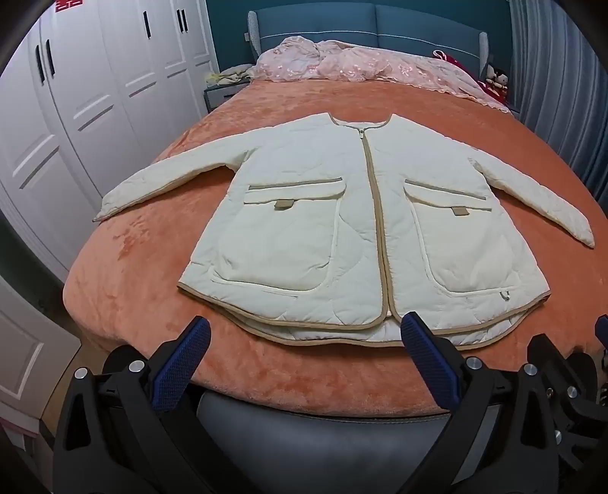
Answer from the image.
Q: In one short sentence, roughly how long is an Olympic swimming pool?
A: An Olympic swimming pool is 50 metres long.
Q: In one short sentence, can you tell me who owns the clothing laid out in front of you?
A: I can't tell who owns it just from looking at it.
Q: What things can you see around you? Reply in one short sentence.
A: I can see a cream jacket on a bed with an orange cover, a pink quilt, a blue headboard, white wardrobes, curtains and my gripper fingers.
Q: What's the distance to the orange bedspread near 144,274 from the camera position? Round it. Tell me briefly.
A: 29 cm from the camera.
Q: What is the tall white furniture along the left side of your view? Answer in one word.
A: Wardrobe
